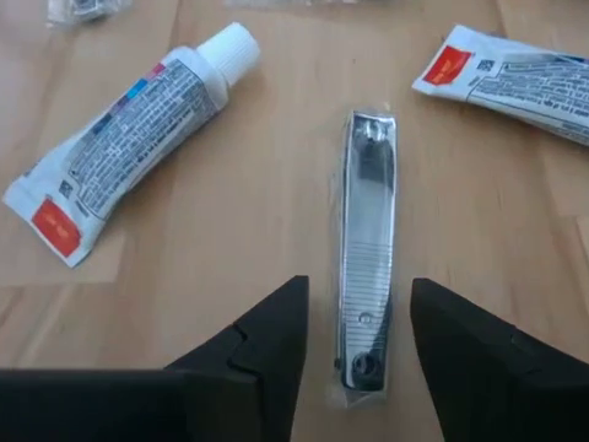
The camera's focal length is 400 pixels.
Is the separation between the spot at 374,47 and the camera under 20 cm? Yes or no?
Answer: yes
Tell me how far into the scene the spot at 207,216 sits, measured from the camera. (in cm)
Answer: 13.4 cm
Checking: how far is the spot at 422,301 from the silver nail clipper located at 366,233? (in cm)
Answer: 2.7 cm
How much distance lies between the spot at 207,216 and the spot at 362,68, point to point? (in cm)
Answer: 8.0 cm
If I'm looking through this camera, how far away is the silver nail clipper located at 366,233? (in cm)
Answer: 11.3 cm
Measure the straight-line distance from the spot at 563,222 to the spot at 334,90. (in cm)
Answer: 8.9 cm
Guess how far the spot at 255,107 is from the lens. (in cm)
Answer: 15.1 cm
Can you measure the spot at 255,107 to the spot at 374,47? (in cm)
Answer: 5.3 cm
